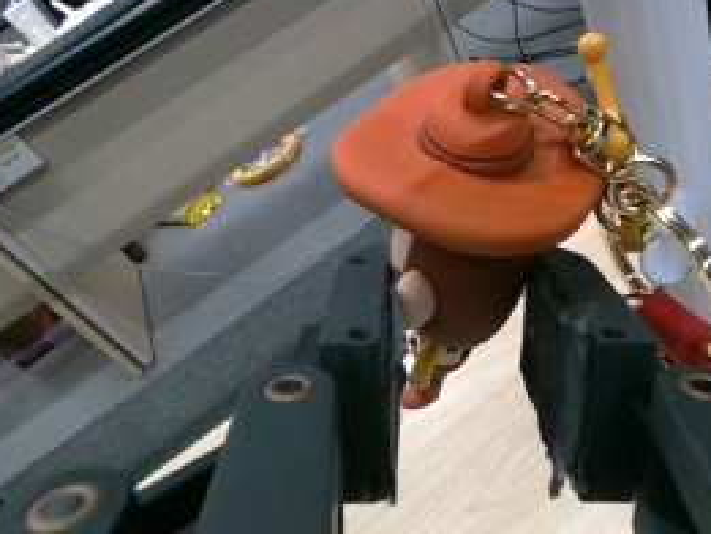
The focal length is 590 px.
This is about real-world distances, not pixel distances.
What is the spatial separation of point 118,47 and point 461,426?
853mm

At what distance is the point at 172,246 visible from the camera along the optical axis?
2.300 metres

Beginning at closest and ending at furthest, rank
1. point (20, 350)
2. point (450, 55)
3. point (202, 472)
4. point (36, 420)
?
point (202, 472)
point (450, 55)
point (36, 420)
point (20, 350)

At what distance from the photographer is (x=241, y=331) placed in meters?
1.706

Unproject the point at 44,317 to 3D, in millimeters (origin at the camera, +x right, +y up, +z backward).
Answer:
(-1071, -173, -2171)

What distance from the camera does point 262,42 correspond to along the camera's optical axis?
1.519 meters

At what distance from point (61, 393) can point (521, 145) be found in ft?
6.873

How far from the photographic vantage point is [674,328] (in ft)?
0.301

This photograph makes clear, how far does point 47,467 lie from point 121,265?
2.273 ft

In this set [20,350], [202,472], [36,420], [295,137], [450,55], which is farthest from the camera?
[295,137]

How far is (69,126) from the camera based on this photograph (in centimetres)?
145.1

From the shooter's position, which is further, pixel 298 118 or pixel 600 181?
pixel 298 118

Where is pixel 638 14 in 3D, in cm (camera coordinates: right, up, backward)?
(4.7, 4.2, -9.3)

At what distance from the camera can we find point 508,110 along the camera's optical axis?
83 mm

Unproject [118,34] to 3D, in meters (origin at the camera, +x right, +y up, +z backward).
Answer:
(-0.359, 0.357, -0.931)

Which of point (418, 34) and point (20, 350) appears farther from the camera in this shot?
point (20, 350)

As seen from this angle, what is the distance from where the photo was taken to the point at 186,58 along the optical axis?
1.474 meters

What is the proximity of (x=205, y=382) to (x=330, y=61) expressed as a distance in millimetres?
925

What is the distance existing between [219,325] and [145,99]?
660mm

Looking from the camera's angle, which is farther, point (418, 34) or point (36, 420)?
point (36, 420)

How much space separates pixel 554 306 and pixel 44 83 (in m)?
1.027

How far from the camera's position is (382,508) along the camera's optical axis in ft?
1.064

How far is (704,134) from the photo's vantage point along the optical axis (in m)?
0.106
